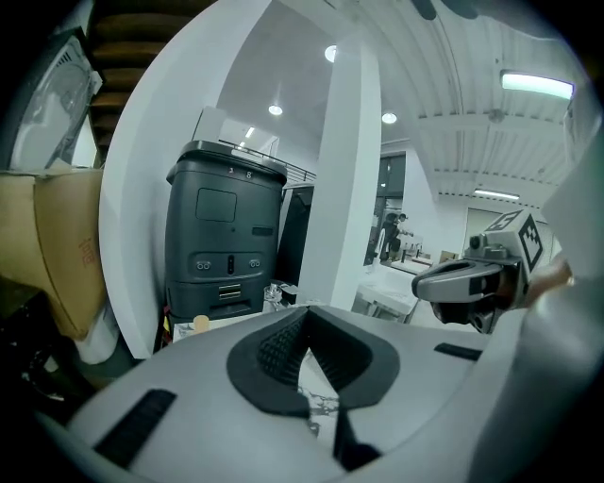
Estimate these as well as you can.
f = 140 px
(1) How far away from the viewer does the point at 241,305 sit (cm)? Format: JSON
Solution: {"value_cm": 67.1}
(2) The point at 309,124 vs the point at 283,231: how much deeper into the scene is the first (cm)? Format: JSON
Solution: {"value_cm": 393.7}
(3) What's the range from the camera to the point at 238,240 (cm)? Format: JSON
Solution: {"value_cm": 60.6}
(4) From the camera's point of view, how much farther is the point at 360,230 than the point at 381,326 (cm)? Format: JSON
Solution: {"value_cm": 54.6}
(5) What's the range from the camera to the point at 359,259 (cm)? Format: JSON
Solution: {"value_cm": 65.1}
